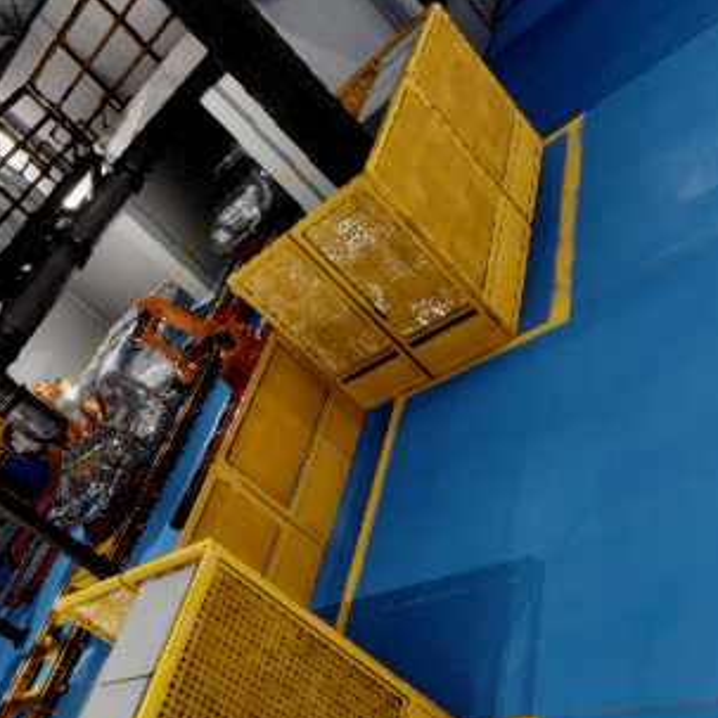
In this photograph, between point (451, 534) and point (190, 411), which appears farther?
point (190, 411)

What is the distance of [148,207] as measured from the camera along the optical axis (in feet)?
60.1

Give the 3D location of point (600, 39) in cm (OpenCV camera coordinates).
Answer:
(325, -436, 1180)

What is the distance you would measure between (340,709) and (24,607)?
11.0 m

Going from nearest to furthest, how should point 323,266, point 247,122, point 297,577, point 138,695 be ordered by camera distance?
1. point 138,695
2. point 297,577
3. point 323,266
4. point 247,122

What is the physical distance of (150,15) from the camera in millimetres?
23238

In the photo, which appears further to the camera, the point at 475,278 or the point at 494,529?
the point at 475,278

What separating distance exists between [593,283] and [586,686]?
4083 mm

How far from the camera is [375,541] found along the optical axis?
277 inches

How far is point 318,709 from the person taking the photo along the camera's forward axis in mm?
4142

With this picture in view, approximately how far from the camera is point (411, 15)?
13858mm

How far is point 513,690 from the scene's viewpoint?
16.0ft

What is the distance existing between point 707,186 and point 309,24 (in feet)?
21.9

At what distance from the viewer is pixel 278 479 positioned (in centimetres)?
748

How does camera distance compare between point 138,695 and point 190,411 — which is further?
point 190,411

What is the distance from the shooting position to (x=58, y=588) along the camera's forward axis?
12384 millimetres

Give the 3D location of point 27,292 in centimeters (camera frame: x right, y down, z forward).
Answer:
(-440, -85, 967)

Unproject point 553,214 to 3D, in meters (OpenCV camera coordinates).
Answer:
(2.09, -1.54, 9.12)

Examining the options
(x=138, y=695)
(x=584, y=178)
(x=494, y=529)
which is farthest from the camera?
(x=584, y=178)

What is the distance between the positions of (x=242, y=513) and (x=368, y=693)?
2.80 metres

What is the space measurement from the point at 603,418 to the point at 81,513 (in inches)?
356

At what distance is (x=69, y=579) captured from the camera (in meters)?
11.5

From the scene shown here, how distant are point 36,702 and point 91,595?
230 inches
